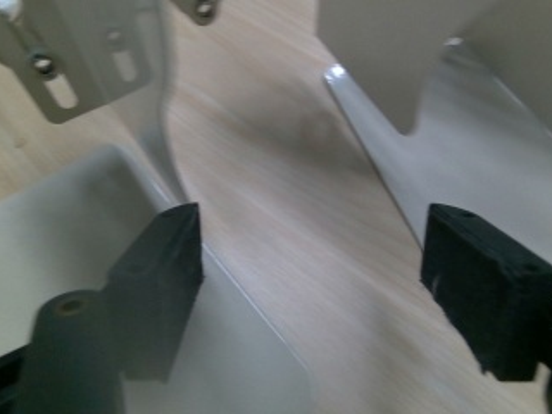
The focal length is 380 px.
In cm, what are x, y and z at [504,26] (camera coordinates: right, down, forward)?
(11.2, -8.9, 18.2)

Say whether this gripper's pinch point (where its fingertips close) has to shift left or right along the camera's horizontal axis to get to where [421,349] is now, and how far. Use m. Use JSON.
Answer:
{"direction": "right", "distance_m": 0.037}

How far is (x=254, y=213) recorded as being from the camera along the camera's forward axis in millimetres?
148

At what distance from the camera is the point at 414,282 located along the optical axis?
131 millimetres

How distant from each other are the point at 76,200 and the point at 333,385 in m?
0.120

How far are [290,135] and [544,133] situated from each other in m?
0.115

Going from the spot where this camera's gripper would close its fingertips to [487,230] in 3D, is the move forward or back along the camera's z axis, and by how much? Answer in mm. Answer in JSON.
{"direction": "back", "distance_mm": 30}

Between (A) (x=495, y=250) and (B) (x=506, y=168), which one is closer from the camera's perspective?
(A) (x=495, y=250)

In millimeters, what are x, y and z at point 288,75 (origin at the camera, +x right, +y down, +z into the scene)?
(7, -69, 196)

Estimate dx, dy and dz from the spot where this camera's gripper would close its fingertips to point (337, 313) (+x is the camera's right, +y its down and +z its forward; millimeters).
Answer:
(11, 29, 13)

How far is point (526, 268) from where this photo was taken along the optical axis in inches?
2.67

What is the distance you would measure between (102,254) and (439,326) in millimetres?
120

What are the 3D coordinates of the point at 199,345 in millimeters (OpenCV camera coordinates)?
(-25, 45, 120)

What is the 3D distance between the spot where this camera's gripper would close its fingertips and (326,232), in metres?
0.032

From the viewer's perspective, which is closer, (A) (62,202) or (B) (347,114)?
(A) (62,202)

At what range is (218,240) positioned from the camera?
141mm

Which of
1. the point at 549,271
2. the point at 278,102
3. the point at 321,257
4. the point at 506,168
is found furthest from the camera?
the point at 278,102

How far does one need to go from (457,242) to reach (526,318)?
2.0 cm

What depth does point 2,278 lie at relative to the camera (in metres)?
0.134

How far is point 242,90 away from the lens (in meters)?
0.190

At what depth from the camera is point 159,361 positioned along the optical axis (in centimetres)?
6.9

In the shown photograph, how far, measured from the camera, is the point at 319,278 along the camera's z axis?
0.435 feet

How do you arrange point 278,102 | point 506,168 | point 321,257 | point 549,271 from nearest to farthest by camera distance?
point 549,271 < point 321,257 < point 506,168 < point 278,102

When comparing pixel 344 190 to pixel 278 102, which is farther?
pixel 278 102

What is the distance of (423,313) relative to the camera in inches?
4.91

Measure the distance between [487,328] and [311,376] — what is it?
59 mm

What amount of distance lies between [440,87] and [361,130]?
5.3 cm
